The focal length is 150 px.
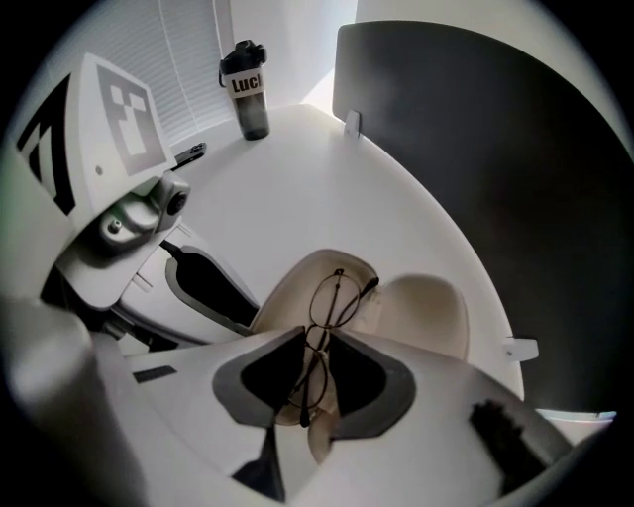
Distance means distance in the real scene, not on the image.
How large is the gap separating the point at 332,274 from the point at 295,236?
6.7cm

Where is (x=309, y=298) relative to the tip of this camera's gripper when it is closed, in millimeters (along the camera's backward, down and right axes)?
(-29, -10, -2)

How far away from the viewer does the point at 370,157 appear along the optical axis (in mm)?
253

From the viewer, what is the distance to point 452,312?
93 mm

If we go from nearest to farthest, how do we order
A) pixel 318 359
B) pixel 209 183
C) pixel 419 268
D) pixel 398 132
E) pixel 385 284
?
1. pixel 318 359
2. pixel 385 284
3. pixel 419 268
4. pixel 398 132
5. pixel 209 183

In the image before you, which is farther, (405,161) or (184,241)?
(405,161)

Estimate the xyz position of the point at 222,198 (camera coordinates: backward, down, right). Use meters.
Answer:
(-0.200, -0.084, -0.149)

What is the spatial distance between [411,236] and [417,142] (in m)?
0.151

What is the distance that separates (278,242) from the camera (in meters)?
0.173

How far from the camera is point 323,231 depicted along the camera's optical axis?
181 mm

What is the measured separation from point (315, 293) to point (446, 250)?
0.194m

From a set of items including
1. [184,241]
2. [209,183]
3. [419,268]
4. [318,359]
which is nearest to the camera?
[184,241]

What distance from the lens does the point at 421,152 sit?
0.179 m

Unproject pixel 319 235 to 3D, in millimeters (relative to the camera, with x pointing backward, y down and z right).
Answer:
(-179, -21, 1)

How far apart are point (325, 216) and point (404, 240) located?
109 millimetres

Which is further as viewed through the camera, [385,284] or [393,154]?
[393,154]

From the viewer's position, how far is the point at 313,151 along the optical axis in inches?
10.05

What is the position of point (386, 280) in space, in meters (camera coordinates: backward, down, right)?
(-0.158, 0.032, 0.076)

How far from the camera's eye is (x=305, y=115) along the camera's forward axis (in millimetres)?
348

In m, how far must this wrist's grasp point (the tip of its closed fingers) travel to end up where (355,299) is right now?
0.050

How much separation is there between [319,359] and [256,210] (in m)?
0.190

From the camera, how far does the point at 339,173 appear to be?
8.93 inches

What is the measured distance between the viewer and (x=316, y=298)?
0.446 feet

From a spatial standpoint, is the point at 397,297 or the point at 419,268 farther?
the point at 419,268

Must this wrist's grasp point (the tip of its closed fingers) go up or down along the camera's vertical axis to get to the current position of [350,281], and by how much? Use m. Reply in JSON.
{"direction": "up", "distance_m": 0.025}

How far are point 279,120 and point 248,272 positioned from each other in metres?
0.431

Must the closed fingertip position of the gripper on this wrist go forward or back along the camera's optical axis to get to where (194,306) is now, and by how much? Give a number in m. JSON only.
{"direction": "back", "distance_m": 0.039}
